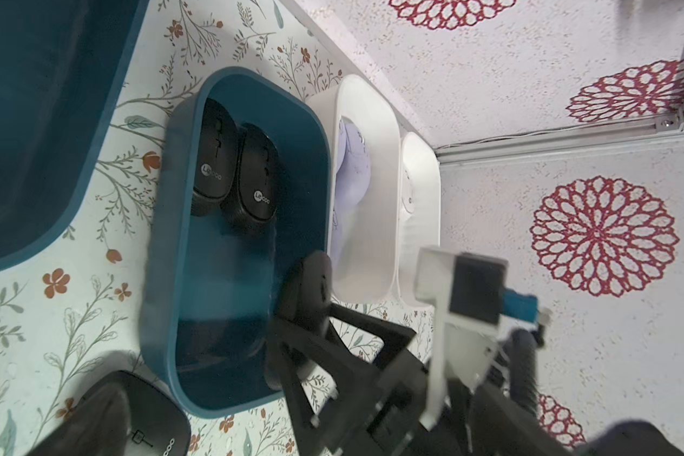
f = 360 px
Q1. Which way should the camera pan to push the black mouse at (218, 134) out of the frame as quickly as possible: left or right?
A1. right

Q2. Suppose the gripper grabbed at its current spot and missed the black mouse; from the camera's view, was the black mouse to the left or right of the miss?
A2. left

